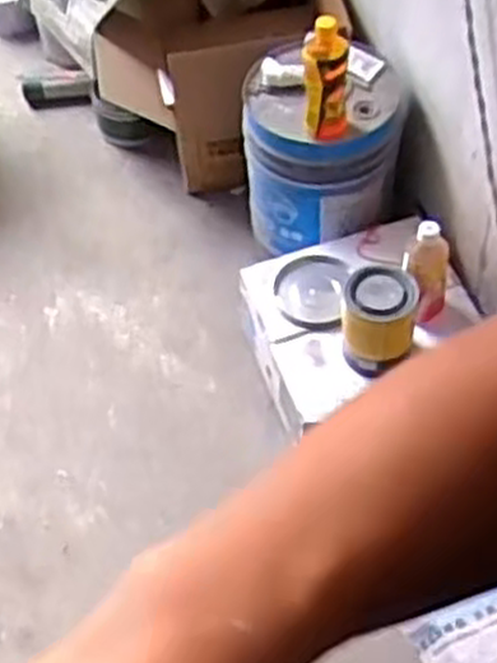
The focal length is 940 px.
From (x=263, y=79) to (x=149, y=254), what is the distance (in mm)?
383

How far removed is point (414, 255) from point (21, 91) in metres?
1.16

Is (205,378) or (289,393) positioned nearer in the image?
(289,393)

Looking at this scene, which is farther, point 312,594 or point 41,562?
point 41,562

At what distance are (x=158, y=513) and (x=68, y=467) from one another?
0.18 meters

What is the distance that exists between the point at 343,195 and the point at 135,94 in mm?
509

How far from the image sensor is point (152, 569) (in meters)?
0.29

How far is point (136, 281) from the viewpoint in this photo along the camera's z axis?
69.31 inches

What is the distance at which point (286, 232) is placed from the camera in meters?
1.70

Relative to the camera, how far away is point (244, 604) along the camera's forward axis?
272mm

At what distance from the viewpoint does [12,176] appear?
6.448 feet

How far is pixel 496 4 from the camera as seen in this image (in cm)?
122.7

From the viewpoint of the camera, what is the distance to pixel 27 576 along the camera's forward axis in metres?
1.44

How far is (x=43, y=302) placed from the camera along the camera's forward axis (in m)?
1.80

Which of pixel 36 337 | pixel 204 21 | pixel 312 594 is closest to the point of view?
pixel 312 594

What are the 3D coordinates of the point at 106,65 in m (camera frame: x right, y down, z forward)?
(-0.276, -0.514, 1.842)

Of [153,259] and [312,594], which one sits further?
[153,259]

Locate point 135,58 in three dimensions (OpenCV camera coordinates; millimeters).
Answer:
(-224, -541, 1884)

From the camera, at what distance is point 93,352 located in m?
1.68

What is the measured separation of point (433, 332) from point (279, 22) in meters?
0.83

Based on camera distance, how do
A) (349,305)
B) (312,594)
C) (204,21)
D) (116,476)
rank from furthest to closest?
(204,21) > (116,476) > (349,305) > (312,594)

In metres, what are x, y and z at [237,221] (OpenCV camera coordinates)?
(-0.022, -0.221, 1.902)

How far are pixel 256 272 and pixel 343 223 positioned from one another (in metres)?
0.20
